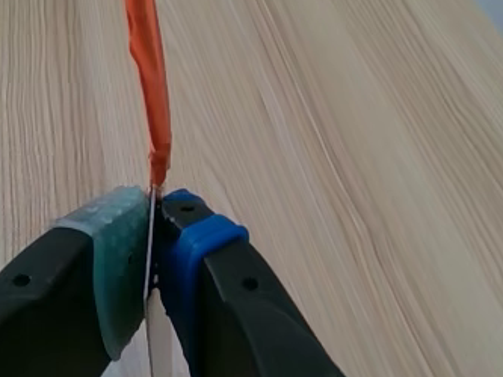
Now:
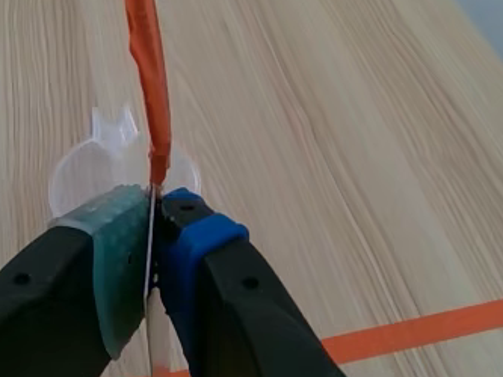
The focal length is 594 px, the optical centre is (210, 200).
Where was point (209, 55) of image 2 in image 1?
[245, 142]
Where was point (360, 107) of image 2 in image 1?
[429, 211]
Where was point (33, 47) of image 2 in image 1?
[36, 133]
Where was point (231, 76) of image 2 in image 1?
[273, 170]
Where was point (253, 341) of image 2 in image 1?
on the gripper
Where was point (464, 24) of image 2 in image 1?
out of view
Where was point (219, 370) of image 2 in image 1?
on the gripper
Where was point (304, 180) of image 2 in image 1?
[368, 314]
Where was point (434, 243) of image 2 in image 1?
out of view
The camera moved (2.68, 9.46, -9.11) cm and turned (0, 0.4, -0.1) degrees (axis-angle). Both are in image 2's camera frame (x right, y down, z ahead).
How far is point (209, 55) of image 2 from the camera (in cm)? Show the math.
In image 1: (245, 142)
Lens distortion: small
Without the rotation = (245, 142) rotated by (0, -0.4, 0.1) degrees = (241, 142)
Disparity in y = 142 - 55 = 87 px
Pixels from centre = 142 - 200 = -58 px
Depth = (focal length * move down - pixels from centre * move ahead) / disparity = (594 * 9.46 - (-58) * (-9.11)) / 87 = (5619.24 - 528.38) / 87 = 5090.86 / 87 = 58.5 cm
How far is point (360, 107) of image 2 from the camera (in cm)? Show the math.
In image 1: (429, 211)
Lens distortion: small
Without the rotation = (429, 211) rotated by (0, -0.4, 0.1) degrees = (424, 211)
Disparity in y = 211 - 107 = 104 px
Pixels from centre = 211 - 200 = 11 px
Depth = (focal length * move down - pixels from centre * move ahead) / disparity = (594 * 9.46 - 11 * (-9.11)) / 104 = (5619.24 - (-100.21)) / 104 = 5719.45 / 104 = 55.0 cm
